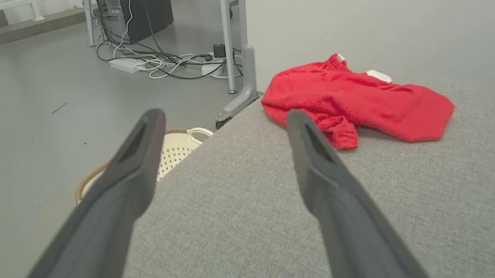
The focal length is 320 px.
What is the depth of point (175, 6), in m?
2.784
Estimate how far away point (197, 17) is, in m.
2.352
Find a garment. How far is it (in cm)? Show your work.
Position in the image: (360, 100)
Endpoints: (274, 77), (439, 139)
Span in the image = √((439 − 274)² + (139 − 77)²) = 176 px
True span ≈ 20.4 cm
Distance from the camera = focal length × true span / span in the image = 320 × 20.4 / 176 = 37.1 cm
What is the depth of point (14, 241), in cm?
76.9
